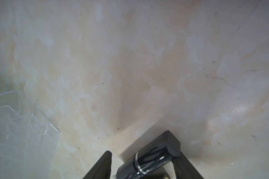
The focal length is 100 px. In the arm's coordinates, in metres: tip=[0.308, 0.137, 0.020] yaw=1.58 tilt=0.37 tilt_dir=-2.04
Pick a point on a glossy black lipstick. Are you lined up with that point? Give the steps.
Glossy black lipstick: pixel (156, 148)
Spot straight below the gripper: (142, 152)
Gap right in the picture: about 0.014 m
Gap up in the picture: about 0.014 m
Picture right, in the arm's axes = (cos(yaw), sin(yaw)) = (cos(1.58), sin(1.58)) = (-0.009, 1.000)
Picture up, in the arm's axes = (-sin(yaw), cos(yaw)) = (-1.000, -0.009)
Move = gap right * picture right + gap up * picture up = 0.014 * (-0.009, 1.000) + 0.014 * (-1.000, -0.009) = (-0.014, 0.014) m
Target = tip + move = (0.308, 0.137) + (-0.014, 0.014) = (0.294, 0.151) m
Distance to move = sqrt((-0.014)^2 + 0.014^2) = 0.01980 m
Lined up (within 0.02 m)? 0.01980 < 0.02, so yes
